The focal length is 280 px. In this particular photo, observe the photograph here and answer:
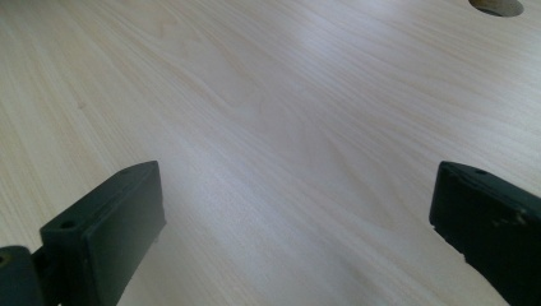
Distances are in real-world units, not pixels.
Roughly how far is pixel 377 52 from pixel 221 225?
190 mm

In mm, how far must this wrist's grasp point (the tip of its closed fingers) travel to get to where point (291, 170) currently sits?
57

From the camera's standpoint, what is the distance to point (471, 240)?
7.6cm

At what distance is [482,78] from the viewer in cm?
21.6

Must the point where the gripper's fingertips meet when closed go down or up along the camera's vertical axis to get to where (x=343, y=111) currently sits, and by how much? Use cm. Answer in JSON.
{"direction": "up", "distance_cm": 3.6}

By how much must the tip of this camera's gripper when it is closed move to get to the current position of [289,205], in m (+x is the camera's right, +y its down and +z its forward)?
(0.002, 0.023, 0.044)

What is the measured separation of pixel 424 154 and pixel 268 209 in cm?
10.5

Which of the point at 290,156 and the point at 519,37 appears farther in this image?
the point at 519,37

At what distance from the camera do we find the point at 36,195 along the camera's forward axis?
16.2cm

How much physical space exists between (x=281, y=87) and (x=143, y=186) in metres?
0.15

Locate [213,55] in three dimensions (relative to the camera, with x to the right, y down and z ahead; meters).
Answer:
(-0.047, -0.082, 0.234)

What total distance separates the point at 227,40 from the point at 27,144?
0.551 ft

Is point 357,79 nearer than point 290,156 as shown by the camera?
No

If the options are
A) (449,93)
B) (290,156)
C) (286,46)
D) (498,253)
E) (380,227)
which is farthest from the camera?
(286,46)

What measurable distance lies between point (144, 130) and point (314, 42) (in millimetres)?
158

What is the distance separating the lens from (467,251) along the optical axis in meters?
0.08

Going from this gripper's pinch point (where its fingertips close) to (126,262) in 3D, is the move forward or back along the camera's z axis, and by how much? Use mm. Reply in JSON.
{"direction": "back", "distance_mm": 42}

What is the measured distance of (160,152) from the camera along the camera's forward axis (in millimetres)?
178

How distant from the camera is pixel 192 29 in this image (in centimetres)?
25.6

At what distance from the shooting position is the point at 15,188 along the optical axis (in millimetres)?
165

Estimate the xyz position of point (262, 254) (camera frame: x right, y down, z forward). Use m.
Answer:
(-0.004, 0.052, 0.142)

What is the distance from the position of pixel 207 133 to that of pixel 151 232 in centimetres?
10.9

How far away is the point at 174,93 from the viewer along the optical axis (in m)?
0.21

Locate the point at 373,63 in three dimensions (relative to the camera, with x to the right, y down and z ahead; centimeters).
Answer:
(8.4, -7.3, 22.6)

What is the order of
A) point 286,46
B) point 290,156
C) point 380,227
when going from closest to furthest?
point 380,227 < point 290,156 < point 286,46

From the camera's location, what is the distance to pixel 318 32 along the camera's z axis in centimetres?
25.2

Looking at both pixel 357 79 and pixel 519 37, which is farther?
pixel 519 37
